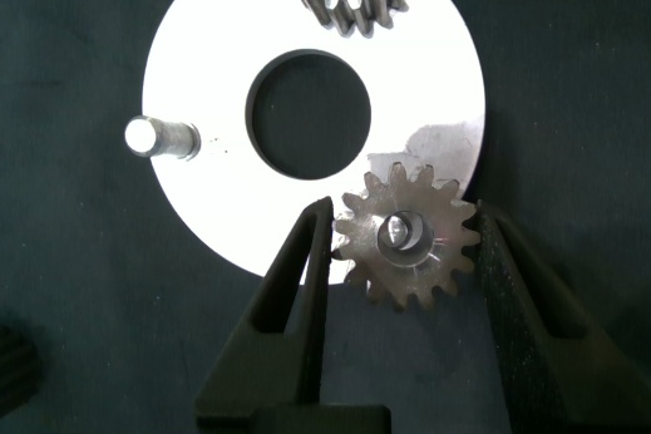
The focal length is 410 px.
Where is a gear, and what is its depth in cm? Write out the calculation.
Position in the image: (409, 237)
Edges: (347, 238), (477, 233)
Span in pixels = sqrt((477 - 347)**2 + (238 - 233)**2) = 130 px
Actual span ~ 3.7 cm
Depth = focal length * actual span / span in pixels = 410 * 3.7 / 130 = 11.7 cm
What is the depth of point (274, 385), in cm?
6.8
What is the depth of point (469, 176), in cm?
15.8
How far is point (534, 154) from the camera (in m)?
0.162
